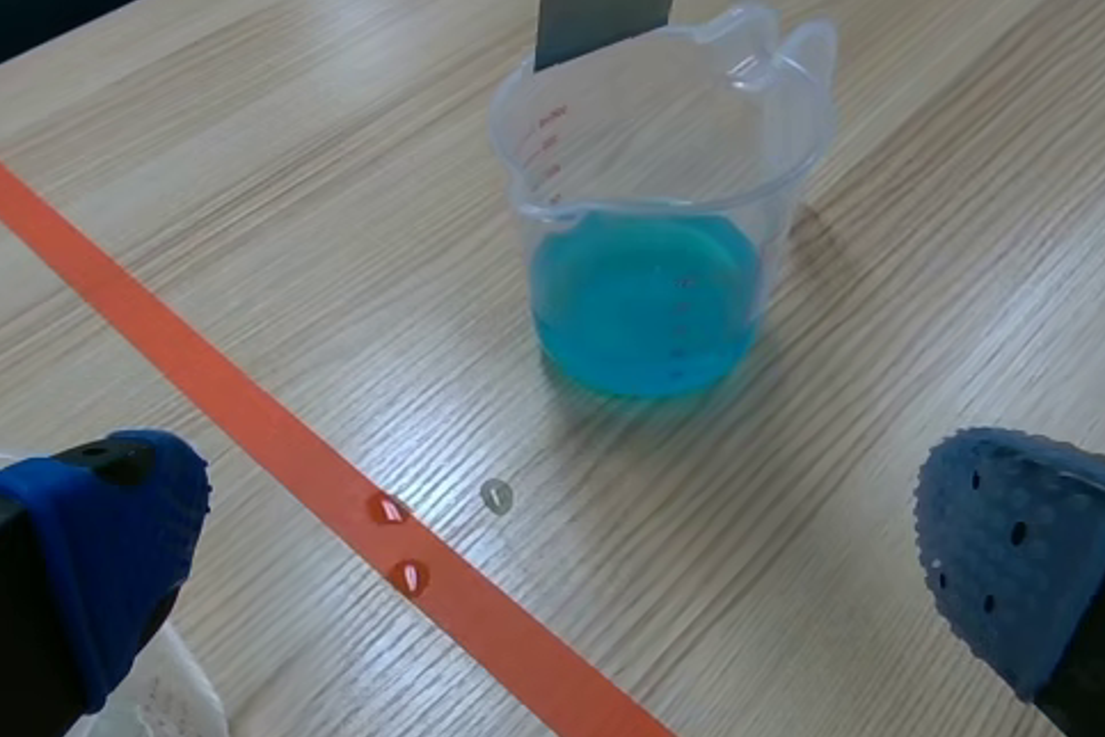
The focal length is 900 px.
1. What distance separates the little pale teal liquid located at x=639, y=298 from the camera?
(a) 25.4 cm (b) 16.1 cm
a
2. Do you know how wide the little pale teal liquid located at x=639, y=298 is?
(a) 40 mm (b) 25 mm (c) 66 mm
c
